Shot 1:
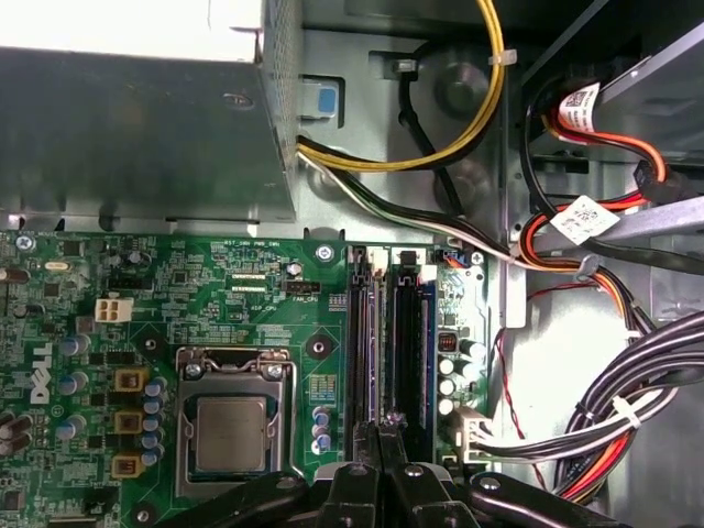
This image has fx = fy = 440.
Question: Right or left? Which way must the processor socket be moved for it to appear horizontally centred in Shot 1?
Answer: right

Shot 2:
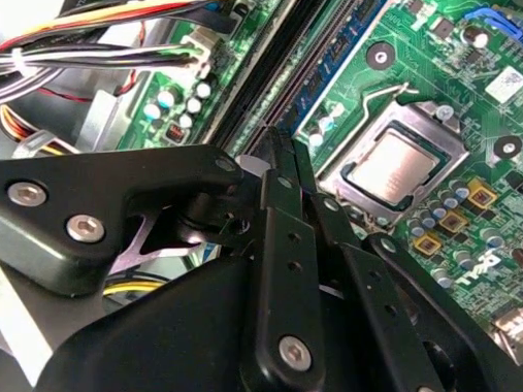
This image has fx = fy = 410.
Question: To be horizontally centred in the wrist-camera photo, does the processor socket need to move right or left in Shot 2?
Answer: left

